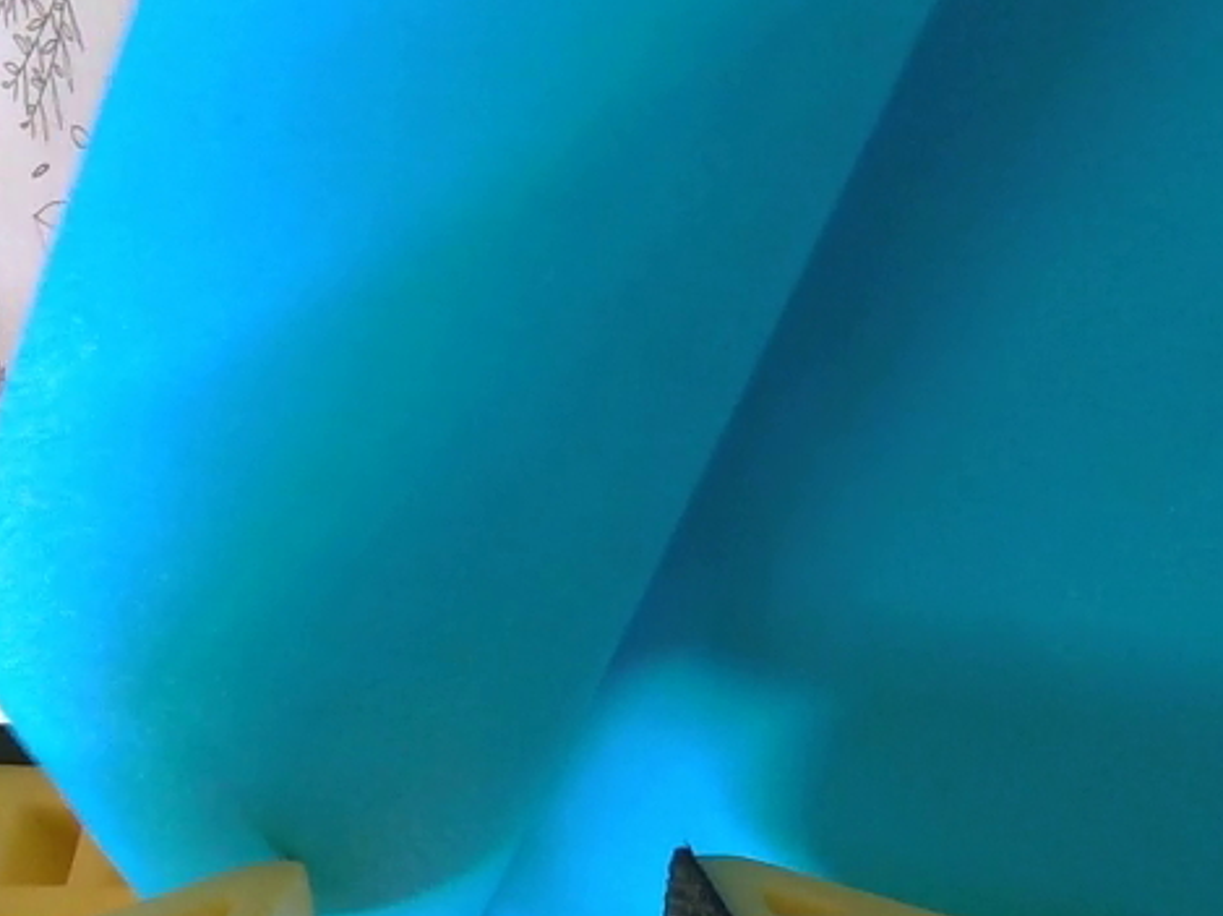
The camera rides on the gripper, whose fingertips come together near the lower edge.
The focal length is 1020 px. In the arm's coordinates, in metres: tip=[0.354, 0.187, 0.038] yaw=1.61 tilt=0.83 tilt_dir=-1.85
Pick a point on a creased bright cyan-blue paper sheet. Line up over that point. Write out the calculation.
Creased bright cyan-blue paper sheet: at (428, 267)
Where the gripper would land: (633, 825)
Offset right in the image ≈ 0.007 m (as if seen from straight overhead; perspective puts the point's pixel left of the landing spot)
Offset up in the image ≈ 0.057 m
Image right, in the arm's axes = (cos(yaw), sin(yaw)) = (cos(1.61), sin(1.61)) = (-0.039, 0.999)
Image up, in the arm's axes = (-sin(yaw), cos(yaw)) = (-0.999, -0.039)
Move = offset right · image right + offset up · image up = 0.007 · (-0.039, 0.999) + 0.057 · (-0.999, -0.039) = (-0.057, 0.005) m
Target = tip + move = (0.354, 0.187) + (-0.057, 0.005) = (0.297, 0.192) m
Length of the move = √((-0.057)² + 0.005²) = 0.057 m
Already lined up (within 0.02 m)? 0.057 ≥ 0.02, so no
